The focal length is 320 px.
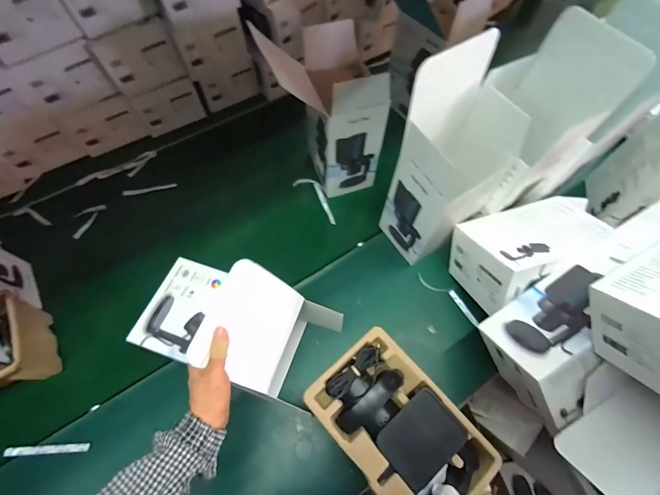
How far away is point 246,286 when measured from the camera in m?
0.438

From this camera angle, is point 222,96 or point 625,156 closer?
point 625,156

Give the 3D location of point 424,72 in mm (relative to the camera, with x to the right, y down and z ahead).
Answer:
(120, -223, 408)

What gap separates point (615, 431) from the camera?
1.411ft

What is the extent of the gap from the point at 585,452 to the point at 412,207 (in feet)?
1.357

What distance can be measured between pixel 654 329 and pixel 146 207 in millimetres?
925

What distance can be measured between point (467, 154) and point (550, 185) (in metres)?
0.220

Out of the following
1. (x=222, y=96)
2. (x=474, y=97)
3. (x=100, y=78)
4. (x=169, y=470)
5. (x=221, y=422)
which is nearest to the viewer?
(x=169, y=470)

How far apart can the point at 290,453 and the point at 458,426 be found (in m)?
0.274

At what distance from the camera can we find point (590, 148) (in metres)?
0.546

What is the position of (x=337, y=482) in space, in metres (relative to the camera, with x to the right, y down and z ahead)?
(0.012, 0.368, 0.503)

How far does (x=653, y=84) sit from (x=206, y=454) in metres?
0.768

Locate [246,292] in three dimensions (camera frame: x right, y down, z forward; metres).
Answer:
(-0.114, 0.061, 0.438)

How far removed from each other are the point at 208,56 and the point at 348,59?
375mm

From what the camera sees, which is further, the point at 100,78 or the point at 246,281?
the point at 100,78

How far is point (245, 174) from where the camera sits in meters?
0.964

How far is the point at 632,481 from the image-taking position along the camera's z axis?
1.272 feet

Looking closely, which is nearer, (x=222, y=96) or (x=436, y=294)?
(x=436, y=294)

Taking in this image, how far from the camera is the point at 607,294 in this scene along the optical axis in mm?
348

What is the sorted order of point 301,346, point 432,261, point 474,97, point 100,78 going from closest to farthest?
point 474,97, point 301,346, point 432,261, point 100,78

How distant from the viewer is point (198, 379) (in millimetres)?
377

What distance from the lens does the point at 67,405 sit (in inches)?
24.30

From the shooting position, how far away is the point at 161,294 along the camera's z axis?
52.7cm
